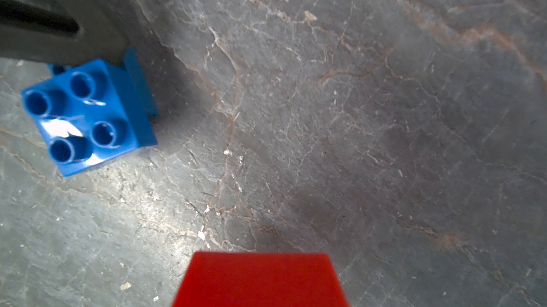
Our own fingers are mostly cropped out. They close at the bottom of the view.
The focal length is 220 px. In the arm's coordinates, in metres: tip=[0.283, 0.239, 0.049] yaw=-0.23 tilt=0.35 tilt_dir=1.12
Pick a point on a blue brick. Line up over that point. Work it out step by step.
Blue brick: at (86, 107)
Where the gripper would land: (253, 259)
Error right in the image ≈ -0.068 m
Error up in the image ≈ 0.076 m
Image right, in the arm's axes = (cos(yaw), sin(yaw)) = (cos(-0.23), sin(-0.23)) = (0.974, -0.228)
Image up, in the arm's axes = (-sin(yaw), cos(yaw)) = (0.228, 0.974)
Move = error right * image right + error up * image up = -0.068 * (0.974, -0.228) + 0.076 * (0.228, 0.974) = (-0.049, 0.090) m
New position = tip + move = (0.283, 0.239) + (-0.049, 0.090) = (0.234, 0.329) m
Length of the move = sqrt((-0.049)^2 + 0.090^2) = 0.102 m
Lined up before the move (within 0.02 m)? 0.102 >= 0.02, so no
